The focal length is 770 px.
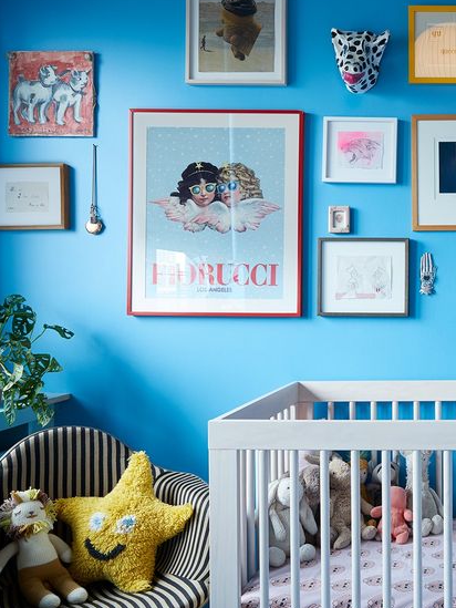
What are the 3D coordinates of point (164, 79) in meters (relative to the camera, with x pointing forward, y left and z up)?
(2.58, 0.21, 0.76)

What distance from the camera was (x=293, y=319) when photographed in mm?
2571

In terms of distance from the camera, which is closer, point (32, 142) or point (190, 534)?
point (190, 534)

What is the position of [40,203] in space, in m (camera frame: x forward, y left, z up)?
(2.58, 0.63, 0.34)

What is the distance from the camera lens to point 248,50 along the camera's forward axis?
100 inches

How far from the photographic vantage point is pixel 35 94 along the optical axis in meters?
2.58

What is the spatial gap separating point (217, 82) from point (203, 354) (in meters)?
0.91

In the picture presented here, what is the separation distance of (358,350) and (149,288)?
726 millimetres

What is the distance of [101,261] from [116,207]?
0.19 metres

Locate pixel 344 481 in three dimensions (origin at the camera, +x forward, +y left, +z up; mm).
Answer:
(2225, -338, -512)

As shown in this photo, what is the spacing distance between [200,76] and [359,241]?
0.76m

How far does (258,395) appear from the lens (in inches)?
101

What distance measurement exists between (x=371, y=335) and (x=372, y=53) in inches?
35.7

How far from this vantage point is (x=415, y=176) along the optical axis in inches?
100

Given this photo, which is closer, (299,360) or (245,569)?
(245,569)

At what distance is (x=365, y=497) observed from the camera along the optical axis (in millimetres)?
2320

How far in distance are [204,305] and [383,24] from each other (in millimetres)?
1109

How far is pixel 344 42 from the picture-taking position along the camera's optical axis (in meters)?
2.41

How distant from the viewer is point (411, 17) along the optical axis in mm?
2544

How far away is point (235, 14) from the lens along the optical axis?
2.55 m

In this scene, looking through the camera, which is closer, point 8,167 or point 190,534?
point 190,534
